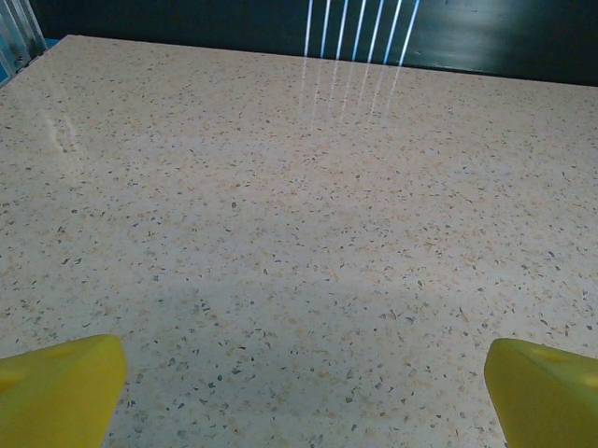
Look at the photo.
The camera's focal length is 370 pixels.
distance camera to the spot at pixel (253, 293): 199mm
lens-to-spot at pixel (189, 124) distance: 305mm
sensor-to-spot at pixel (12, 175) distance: 247mm
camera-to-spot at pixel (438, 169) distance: 290mm
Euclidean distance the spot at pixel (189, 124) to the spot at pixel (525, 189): 276mm
